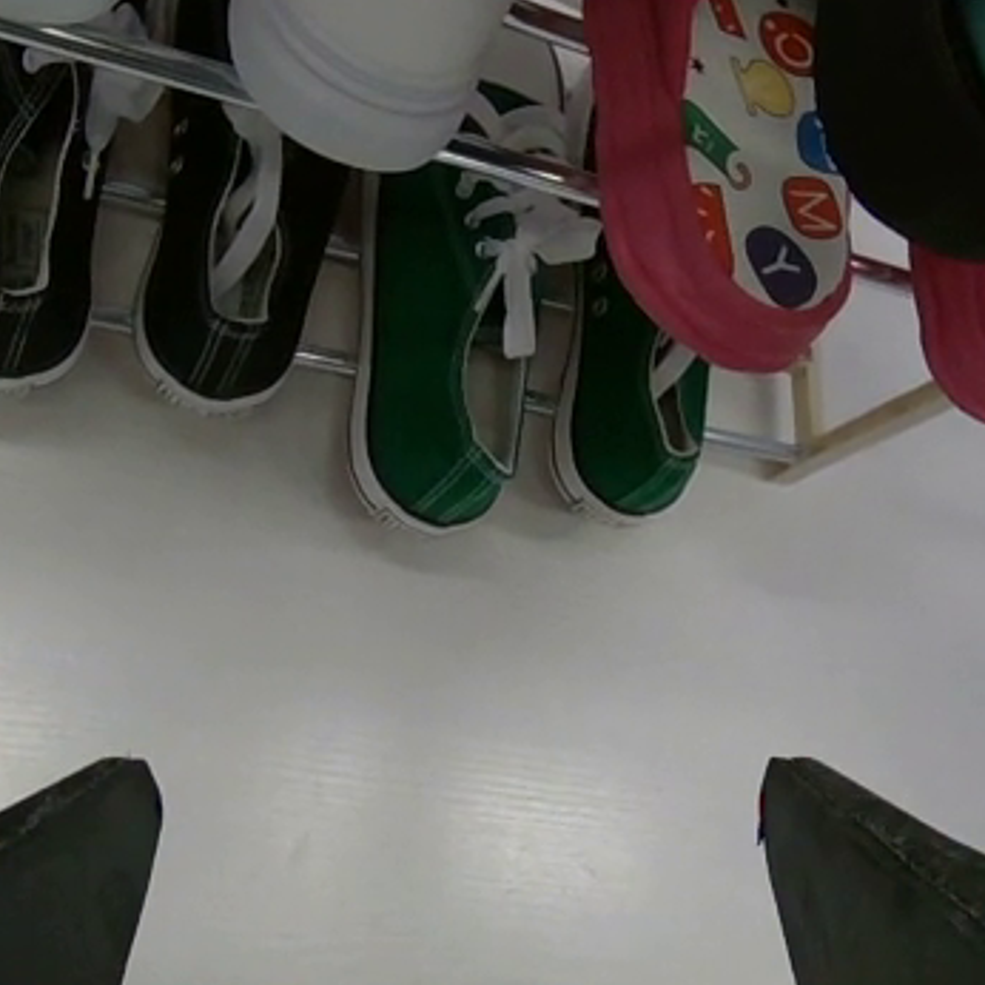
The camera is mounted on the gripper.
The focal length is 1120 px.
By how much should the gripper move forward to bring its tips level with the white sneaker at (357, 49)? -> About 221mm along the axis.
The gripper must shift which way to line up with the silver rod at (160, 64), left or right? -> My answer: left.
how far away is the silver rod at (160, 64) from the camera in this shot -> 306mm, roughly.
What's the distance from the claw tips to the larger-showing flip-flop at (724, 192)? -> About 253mm.
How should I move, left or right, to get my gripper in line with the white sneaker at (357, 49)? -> The white sneaker at (357, 49)? left.
